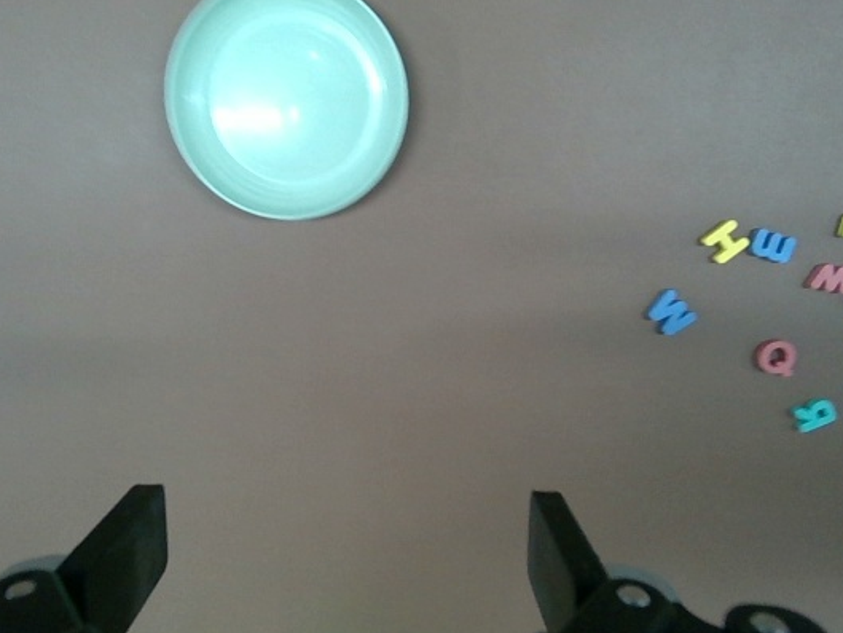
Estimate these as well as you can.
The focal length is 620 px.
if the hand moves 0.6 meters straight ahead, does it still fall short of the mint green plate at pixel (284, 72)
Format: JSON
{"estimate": false}
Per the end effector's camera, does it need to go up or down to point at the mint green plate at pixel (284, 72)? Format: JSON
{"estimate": "up"}
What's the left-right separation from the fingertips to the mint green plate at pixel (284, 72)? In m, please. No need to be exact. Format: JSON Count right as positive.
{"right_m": -0.08}
